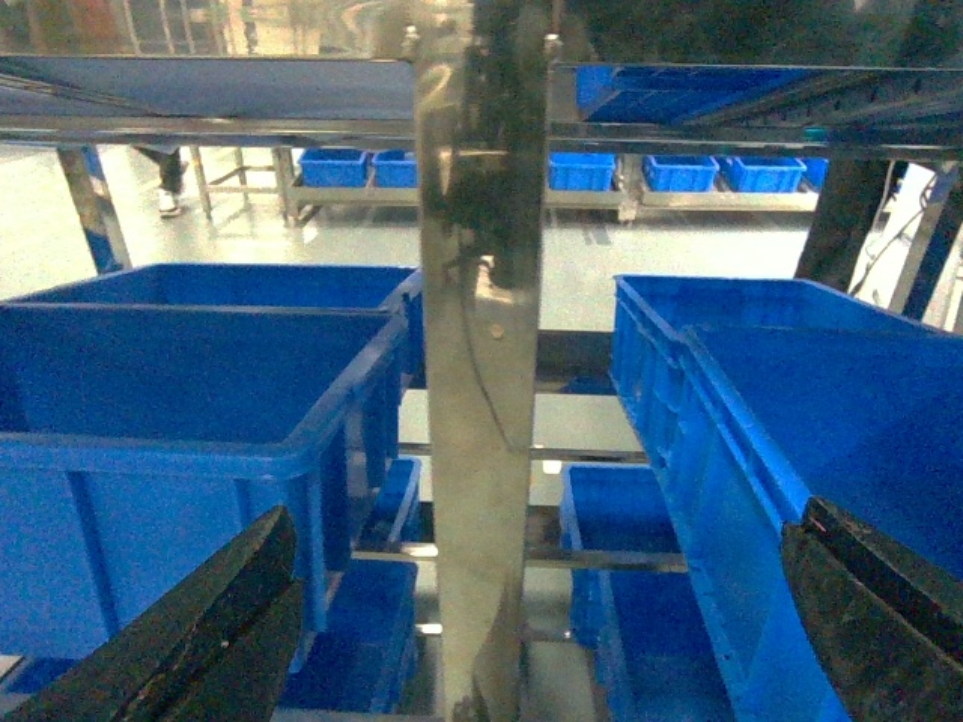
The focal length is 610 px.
Measured left/right from the fingertips, the big deep blue bin located at [101, 458] sits 224 millimeters to the left.
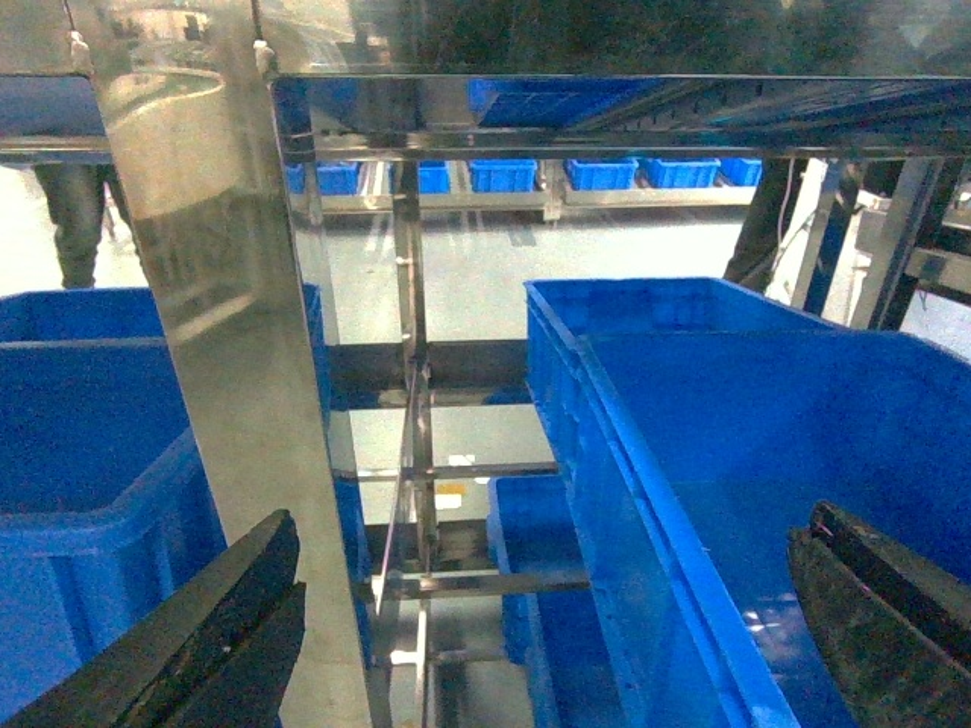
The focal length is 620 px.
Measured left/right from the fingertips, the big deep blue bin located at [109, 524] sits 194 millimeters to the left.
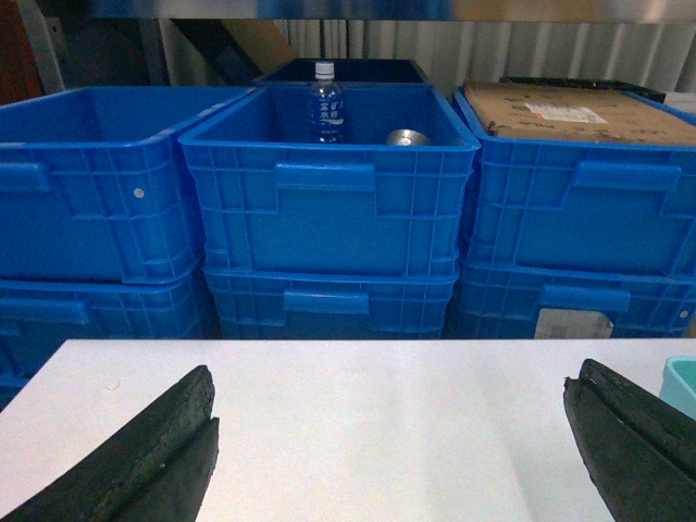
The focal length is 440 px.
Measured left/right from the fingertips, the big deep blue bin located at [100, 201] sits 266 millimeters to the left.
